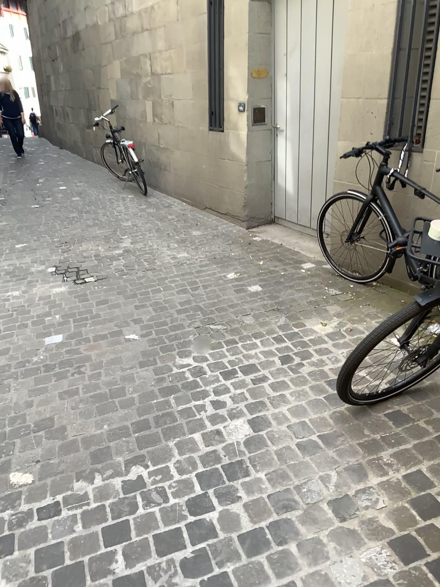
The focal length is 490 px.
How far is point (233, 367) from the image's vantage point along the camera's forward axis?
2.70 metres

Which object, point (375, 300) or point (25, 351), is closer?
point (25, 351)

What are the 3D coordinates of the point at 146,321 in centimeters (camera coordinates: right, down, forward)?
(-49, 23, 328)

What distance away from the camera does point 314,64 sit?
418 centimetres

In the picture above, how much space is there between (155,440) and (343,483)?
0.83 meters

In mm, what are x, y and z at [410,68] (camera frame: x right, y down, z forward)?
(1236, -1410, 3152)

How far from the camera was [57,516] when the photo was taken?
6.04 feet

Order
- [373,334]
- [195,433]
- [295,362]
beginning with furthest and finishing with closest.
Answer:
1. [295,362]
2. [195,433]
3. [373,334]

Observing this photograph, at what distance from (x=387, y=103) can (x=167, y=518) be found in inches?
114

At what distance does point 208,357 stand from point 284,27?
3.33 meters

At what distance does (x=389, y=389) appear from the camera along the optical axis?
87.4 inches

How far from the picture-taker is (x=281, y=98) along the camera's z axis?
4.73 m

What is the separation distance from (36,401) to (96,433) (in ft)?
1.54

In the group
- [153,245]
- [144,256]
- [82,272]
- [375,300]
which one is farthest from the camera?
[153,245]

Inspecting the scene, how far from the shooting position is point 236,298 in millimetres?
3525

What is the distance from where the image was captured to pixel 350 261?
3809 millimetres

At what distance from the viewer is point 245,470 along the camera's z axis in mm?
1995

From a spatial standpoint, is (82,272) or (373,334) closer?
(373,334)

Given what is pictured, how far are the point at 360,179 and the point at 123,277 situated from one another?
2.03 meters

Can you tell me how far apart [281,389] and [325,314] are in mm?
870

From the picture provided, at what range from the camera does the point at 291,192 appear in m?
4.94

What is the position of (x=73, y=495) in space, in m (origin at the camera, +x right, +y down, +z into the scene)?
(-0.58, 0.82, 1.93)

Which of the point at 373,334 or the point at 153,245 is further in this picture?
the point at 153,245
